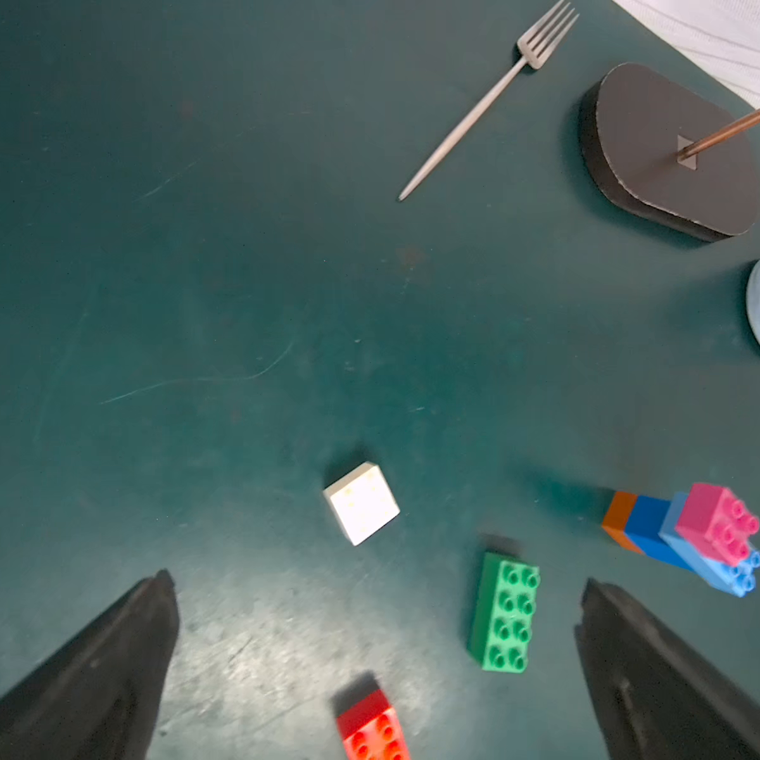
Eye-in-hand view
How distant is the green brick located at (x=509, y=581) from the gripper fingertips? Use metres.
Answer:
0.213 m
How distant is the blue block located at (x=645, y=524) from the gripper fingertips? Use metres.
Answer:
0.282 m
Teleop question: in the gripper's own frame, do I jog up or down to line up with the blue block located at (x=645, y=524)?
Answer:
down
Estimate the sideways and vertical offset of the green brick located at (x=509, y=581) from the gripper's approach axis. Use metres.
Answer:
0.083 m to the right, 0.151 m down
